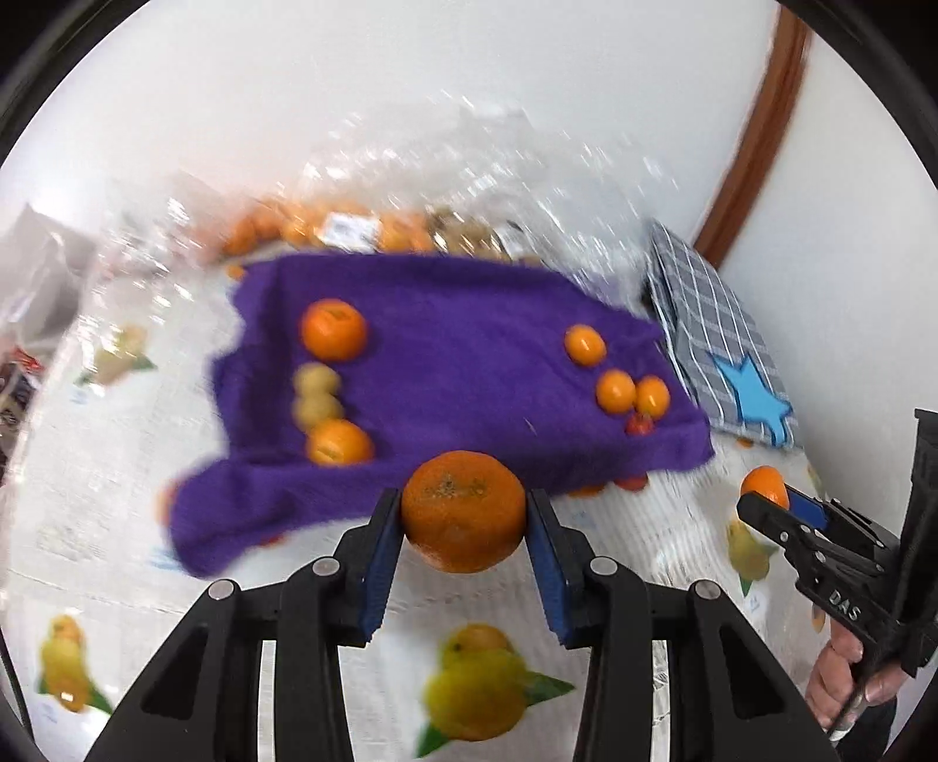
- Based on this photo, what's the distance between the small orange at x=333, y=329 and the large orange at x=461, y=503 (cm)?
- 16.2 cm
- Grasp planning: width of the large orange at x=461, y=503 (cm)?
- 3.8 cm
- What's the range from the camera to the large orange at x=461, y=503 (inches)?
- 4.0 in
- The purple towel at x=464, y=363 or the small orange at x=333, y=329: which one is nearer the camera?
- the small orange
